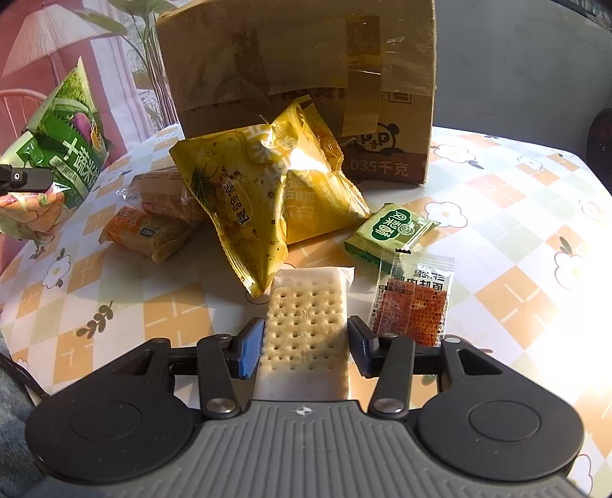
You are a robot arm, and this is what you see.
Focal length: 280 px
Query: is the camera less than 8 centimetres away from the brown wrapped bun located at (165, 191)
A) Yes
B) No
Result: B
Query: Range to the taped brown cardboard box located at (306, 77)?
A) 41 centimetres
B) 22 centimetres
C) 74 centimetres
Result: B
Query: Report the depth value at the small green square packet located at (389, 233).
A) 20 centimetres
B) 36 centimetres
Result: A
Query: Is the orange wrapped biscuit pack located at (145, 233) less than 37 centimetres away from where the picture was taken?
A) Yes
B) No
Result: A
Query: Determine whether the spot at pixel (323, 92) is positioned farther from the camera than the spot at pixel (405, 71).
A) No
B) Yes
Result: B
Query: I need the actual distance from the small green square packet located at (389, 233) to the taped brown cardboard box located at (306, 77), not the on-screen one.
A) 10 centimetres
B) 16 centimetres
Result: B
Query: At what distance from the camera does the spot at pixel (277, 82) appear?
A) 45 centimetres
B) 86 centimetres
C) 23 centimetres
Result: C
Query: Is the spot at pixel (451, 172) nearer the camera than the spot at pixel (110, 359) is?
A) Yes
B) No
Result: B
